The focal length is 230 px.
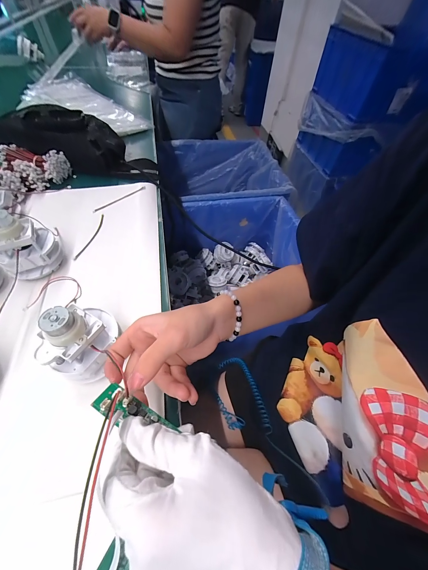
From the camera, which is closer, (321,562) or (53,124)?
(321,562)

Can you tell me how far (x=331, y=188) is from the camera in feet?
4.744

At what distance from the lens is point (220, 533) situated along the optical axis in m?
0.113

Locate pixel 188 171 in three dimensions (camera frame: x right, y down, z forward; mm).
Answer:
(-117, -521, 1033)

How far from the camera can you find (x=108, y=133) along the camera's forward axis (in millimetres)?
489

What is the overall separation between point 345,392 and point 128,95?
114.6 cm

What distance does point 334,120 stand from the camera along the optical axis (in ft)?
4.508

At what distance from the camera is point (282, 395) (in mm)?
322

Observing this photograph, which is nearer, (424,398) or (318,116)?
(424,398)

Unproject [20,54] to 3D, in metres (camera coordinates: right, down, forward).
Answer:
(-0.811, -0.968, 0.931)

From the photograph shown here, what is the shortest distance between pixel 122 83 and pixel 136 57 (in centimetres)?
34.8

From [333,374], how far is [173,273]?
53.2 cm

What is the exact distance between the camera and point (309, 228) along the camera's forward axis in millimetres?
323

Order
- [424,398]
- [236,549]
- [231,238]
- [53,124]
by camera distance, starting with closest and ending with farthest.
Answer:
[236,549] → [424,398] → [53,124] → [231,238]

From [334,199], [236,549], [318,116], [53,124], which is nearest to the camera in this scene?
[236,549]

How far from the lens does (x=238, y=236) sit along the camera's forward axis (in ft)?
2.766

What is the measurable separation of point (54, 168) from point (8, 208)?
0.127 meters

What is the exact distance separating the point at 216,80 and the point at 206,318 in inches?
49.61

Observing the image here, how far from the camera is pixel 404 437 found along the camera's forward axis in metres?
0.181

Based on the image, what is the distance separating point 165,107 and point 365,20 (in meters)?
1.604

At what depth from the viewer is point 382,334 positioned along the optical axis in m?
0.198

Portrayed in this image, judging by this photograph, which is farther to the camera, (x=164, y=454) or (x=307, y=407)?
(x=307, y=407)

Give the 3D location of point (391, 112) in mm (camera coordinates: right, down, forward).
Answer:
(979, -956, 1269)
